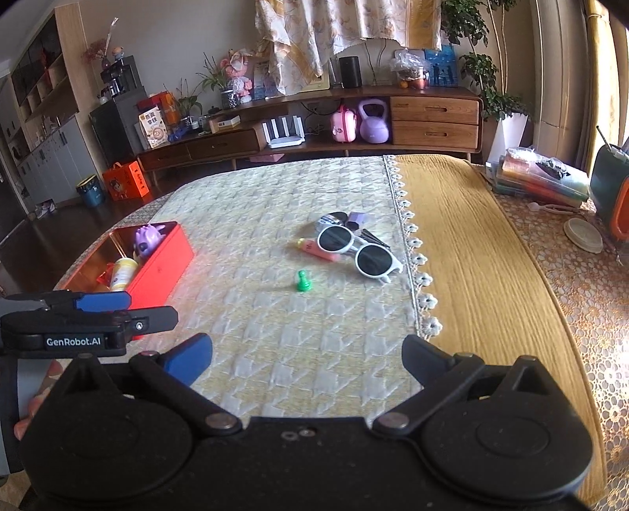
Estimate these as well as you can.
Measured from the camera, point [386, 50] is 142 centimeters away.
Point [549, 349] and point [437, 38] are 167 centimeters apart.
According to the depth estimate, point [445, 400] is 6 centimeters from the camera.
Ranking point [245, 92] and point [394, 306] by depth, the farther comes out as point [245, 92].
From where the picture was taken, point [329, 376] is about 26 centimeters away.
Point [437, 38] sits 111 centimeters from the camera.
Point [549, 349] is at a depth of 22 centimeters.
